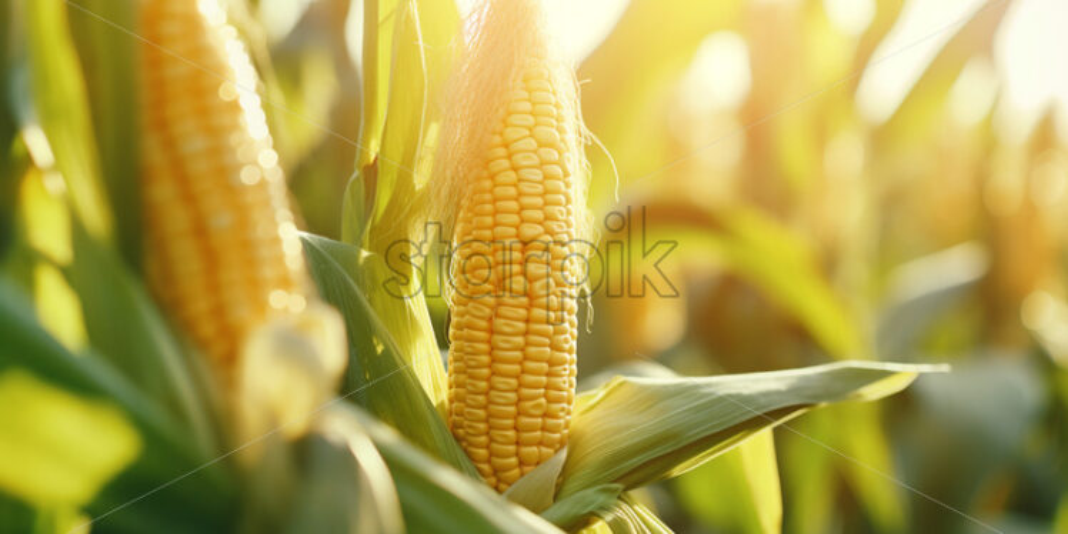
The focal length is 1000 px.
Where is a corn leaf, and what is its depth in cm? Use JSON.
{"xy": [701, 416], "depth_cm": 38.2}
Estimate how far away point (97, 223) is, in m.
0.22
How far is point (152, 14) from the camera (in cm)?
23.8
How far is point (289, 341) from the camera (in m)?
0.22
